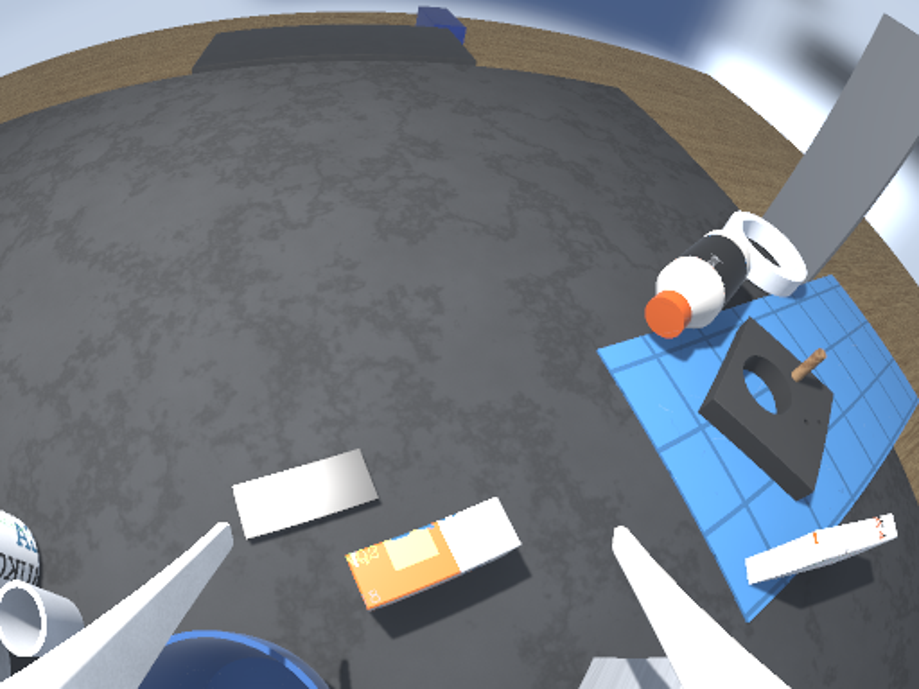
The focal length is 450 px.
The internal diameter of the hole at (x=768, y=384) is 0.050m.
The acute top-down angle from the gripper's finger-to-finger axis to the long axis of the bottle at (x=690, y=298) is 40°.
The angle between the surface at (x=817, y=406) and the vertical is 90°.
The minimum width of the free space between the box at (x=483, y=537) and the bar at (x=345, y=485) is 0.025m.
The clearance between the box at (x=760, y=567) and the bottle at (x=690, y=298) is 0.149m.
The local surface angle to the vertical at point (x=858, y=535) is 90°.
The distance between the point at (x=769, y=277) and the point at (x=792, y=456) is 0.199m.
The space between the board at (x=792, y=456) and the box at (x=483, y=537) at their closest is 0.163m.
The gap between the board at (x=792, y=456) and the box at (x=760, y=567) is 0.034m.
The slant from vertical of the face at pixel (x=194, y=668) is 15°.
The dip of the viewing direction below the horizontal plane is 53°.
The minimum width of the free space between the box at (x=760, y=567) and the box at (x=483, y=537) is 0.152m.
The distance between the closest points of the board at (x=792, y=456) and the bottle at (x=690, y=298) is 0.022m.
